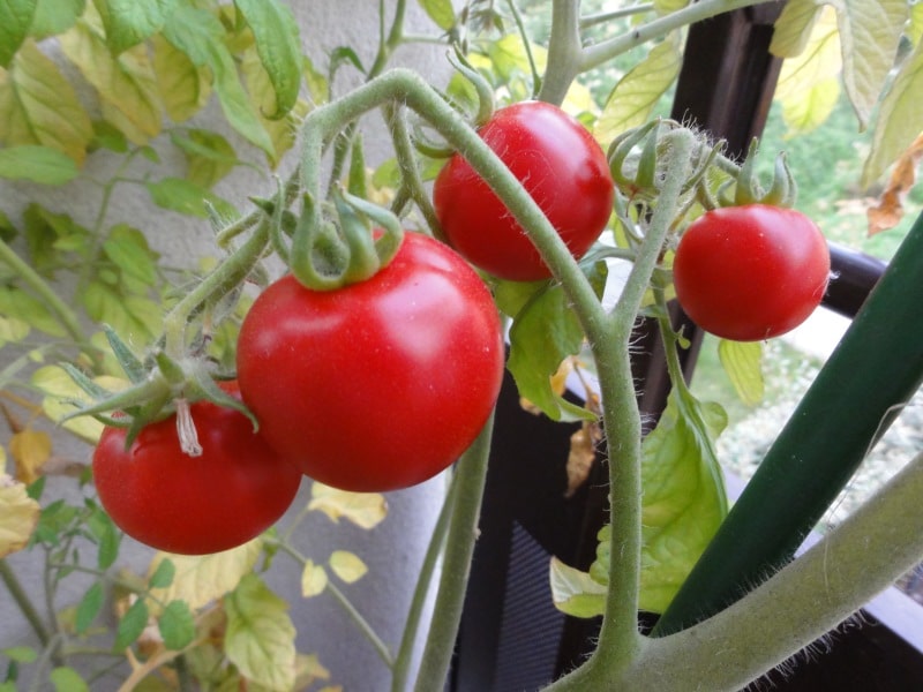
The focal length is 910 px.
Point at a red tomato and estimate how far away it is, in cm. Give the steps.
Location: (374, 369)
Edges: (254, 411), (498, 325)
Apparent span = sqrt((498 - 254)^2 + (411 - 325)^2) = 259 px
Real span ≈ 3.6 cm
Depth = focal length * real span / apparent span = 910 * 3.6 / 259 = 12.6 cm
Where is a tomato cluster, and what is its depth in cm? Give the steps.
Location: (366, 360)
Edges: (144, 540), (601, 157)
Apparent span = sqrt((601 - 144)^2 + (540 - 157)^2) = 596 px
Real span ≈ 8.7 cm
Depth = focal length * real span / apparent span = 910 * 8.7 / 596 = 13.3 cm
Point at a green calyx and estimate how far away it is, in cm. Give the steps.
Location: (342, 241)
Edges: (289, 261), (399, 222)
Apparent span = sqrt((399 - 289)^2 + (261 - 222)^2) = 117 px
Real span ≈ 1.6 cm
Depth = focal length * real span / apparent span = 910 * 1.6 / 117 = 12.4 cm
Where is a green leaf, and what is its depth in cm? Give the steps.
Location: (678, 496)
Edges: (660, 611), (690, 395)
Apparent span = sqrt((690 - 660)^2 + (611 - 395)^2) = 218 px
Real span ≈ 4.6 cm
Depth = focal length * real span / apparent span = 910 * 4.6 / 218 = 19.2 cm
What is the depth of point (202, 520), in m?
0.145
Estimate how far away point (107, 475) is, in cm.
14.7
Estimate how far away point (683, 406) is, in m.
0.194
